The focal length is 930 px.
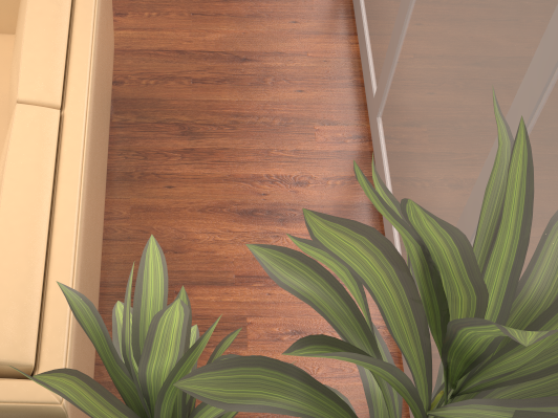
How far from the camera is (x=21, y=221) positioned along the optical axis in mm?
2236

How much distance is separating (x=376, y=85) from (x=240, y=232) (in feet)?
2.62

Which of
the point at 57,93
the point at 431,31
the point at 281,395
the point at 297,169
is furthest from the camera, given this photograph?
the point at 297,169

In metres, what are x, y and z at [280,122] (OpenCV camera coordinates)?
(0.00, -0.33, 3.67)

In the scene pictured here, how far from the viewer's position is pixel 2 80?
10.2ft

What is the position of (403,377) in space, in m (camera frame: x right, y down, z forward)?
(0.13, 0.18, 1.01)

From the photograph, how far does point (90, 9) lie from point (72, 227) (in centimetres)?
80

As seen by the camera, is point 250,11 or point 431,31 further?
point 250,11

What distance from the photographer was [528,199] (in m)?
0.86

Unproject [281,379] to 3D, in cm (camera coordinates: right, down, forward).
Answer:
(0, 20, 109)

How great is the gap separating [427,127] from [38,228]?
49.6 inches

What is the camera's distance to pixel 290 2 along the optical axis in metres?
4.09

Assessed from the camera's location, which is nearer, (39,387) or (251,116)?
(39,387)

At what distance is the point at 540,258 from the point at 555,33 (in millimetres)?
968

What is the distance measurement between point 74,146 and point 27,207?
0.26 metres

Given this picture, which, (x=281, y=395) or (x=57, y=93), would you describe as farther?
(x=57, y=93)

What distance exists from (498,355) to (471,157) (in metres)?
1.50

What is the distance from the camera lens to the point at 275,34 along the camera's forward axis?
3965 millimetres

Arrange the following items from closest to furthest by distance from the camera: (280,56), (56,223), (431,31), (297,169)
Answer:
(56,223) < (431,31) < (297,169) < (280,56)

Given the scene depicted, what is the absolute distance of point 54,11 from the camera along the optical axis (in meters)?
2.71

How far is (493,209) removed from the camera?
41.8 inches

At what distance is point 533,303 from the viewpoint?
112cm

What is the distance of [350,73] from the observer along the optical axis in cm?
387
